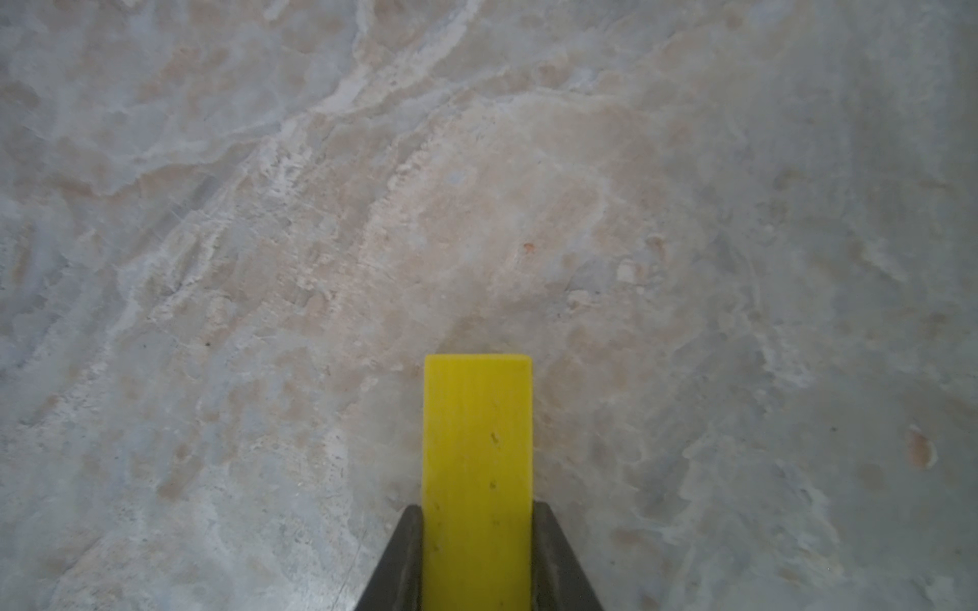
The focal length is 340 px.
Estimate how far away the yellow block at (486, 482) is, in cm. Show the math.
Actual span ≈ 2.7 cm
Endpoints: (422, 482), (532, 483)
Span in pixels = √((532 - 422)² + (483 - 482)²) = 110 px
Distance = focal length × actual span / span in pixels = 340 × 2.7 / 110 = 8.3 cm
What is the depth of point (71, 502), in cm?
11.0
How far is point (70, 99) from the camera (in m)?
0.12
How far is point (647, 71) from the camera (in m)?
0.11
